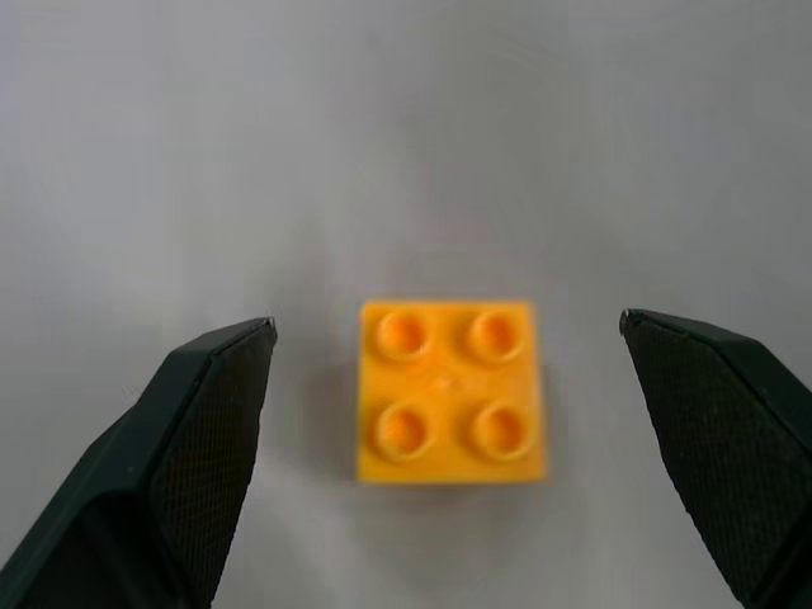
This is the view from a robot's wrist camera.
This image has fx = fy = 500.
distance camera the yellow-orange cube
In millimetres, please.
97
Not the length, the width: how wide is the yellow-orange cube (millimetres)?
35
